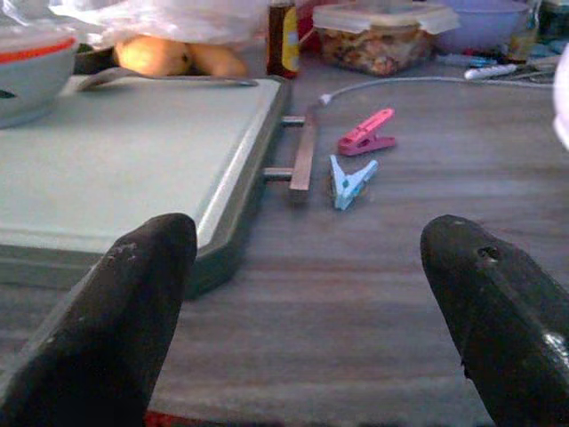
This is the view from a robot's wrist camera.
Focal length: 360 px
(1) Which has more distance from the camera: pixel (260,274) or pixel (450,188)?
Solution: Pixel (450,188)
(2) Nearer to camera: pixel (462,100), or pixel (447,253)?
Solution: Pixel (447,253)
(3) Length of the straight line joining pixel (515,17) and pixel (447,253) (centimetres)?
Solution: 50.3 centimeters
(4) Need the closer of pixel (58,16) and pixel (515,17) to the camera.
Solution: Pixel (58,16)
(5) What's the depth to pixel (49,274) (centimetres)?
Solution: 16.5 centimeters
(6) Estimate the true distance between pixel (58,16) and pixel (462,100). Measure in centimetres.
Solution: 41.9 centimeters
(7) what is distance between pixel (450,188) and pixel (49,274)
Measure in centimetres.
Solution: 22.7 centimeters
